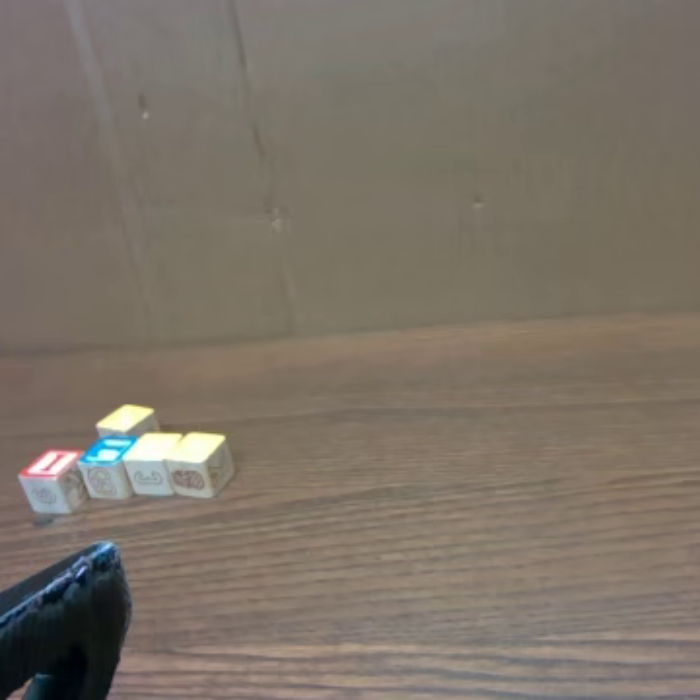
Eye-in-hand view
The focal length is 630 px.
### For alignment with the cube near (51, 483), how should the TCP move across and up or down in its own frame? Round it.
Left by 10 inches, down by 7 inches

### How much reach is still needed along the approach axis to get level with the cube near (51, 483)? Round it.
10 inches

